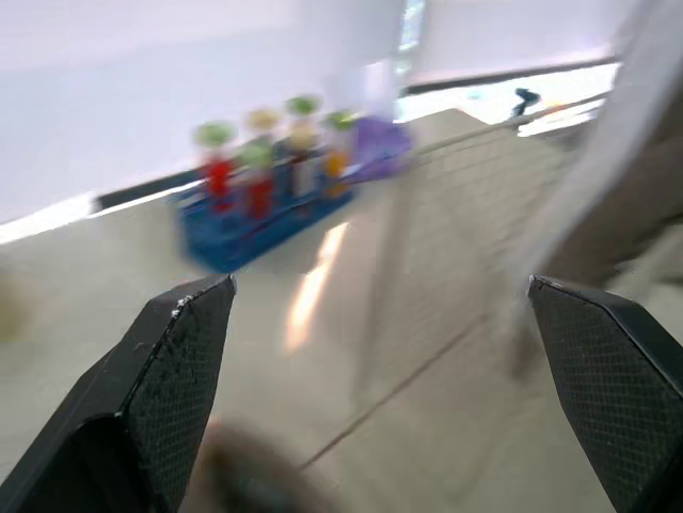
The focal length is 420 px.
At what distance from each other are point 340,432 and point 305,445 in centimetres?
2.9

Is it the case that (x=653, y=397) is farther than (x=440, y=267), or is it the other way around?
(x=440, y=267)

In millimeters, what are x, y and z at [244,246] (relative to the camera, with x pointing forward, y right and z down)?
(463, -109, -13)

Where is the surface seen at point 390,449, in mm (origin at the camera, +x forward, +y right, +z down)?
(315, 35, 143)

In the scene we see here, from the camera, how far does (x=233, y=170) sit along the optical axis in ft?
1.488

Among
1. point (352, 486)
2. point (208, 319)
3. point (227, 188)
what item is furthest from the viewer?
point (227, 188)

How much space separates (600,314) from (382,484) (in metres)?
0.265

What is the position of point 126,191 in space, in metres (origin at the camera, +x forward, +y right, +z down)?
(0.718, -0.374, -0.114)

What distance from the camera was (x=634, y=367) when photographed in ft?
0.219

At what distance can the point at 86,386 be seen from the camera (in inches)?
2.37

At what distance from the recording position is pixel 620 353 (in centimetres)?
7.0

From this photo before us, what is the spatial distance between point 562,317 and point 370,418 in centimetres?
27.1

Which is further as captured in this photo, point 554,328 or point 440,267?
point 440,267

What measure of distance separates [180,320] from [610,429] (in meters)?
0.077

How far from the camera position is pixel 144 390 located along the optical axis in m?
0.060

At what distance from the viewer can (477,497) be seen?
0.292 metres

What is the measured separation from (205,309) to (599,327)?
7.4cm

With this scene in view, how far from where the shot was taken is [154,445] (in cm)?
6.3

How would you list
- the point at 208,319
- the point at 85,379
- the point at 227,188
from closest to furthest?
1. the point at 85,379
2. the point at 208,319
3. the point at 227,188

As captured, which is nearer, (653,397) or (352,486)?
(653,397)

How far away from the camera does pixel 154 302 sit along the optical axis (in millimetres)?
76

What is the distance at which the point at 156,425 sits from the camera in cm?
6.3

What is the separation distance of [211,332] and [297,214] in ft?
1.417
